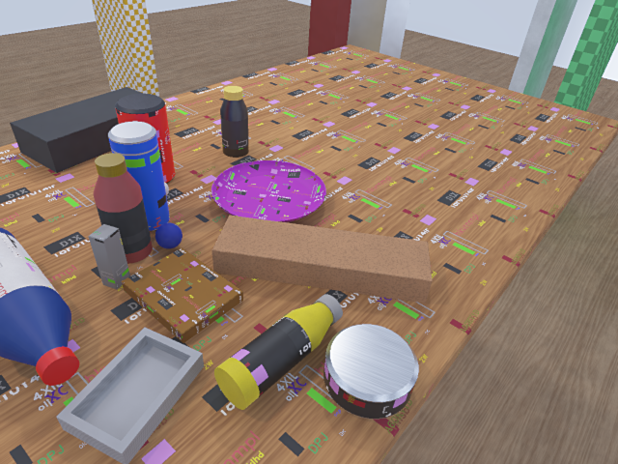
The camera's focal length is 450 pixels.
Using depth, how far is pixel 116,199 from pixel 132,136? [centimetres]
7.8cm

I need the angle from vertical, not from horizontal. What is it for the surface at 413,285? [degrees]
0°

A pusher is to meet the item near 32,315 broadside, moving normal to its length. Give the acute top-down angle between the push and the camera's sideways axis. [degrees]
48°

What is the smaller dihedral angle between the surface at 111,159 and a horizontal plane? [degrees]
0°

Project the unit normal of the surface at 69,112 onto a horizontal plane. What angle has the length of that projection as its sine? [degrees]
0°

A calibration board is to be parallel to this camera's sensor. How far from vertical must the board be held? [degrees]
38°

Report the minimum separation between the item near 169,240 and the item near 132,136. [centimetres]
2.0cm

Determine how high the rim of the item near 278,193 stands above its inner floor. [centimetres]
1.6cm

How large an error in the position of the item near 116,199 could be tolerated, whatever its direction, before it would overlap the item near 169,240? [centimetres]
0.6cm

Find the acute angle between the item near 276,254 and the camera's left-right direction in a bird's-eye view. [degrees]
8°

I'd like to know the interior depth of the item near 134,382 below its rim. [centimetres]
1.3cm

